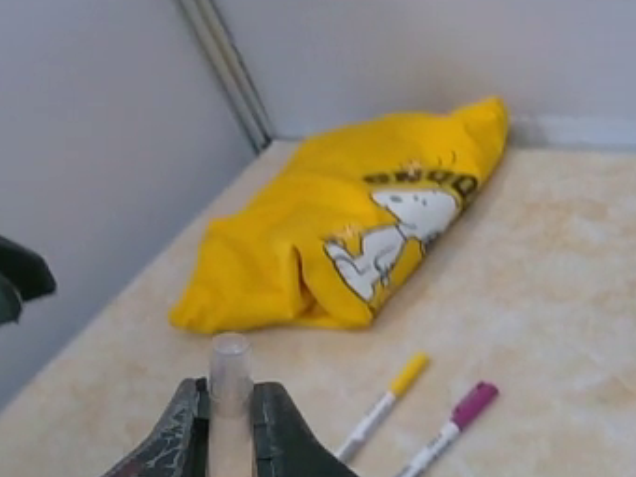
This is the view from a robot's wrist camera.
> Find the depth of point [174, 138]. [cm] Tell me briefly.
Point [174, 138] has a depth from the camera of 95.0 cm.
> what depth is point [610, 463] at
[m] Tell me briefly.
Point [610, 463] is at a depth of 0.444 m.
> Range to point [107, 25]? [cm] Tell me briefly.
The z-distance from the camera to point [107, 25] is 86.8 cm.
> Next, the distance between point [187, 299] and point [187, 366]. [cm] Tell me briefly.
The distance separating point [187, 299] and point [187, 366] is roughly 6.5 cm.
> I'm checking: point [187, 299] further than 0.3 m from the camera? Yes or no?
yes
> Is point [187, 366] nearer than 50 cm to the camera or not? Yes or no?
no
